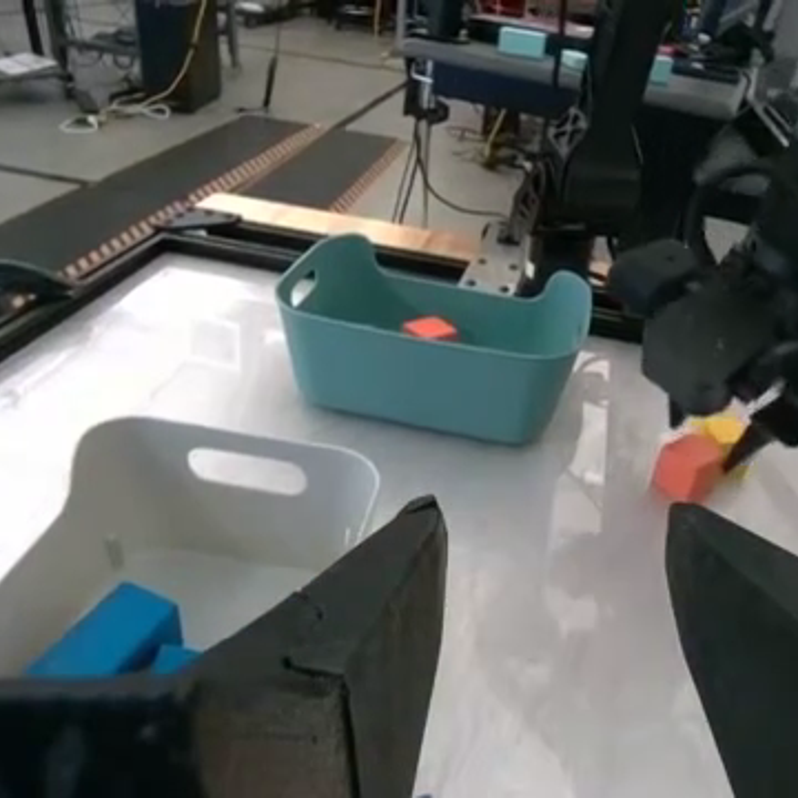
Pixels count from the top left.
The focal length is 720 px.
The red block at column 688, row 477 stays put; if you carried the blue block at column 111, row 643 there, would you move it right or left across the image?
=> Right
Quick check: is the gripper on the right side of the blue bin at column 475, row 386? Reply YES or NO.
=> YES
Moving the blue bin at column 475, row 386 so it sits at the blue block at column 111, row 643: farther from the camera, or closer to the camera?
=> Closer
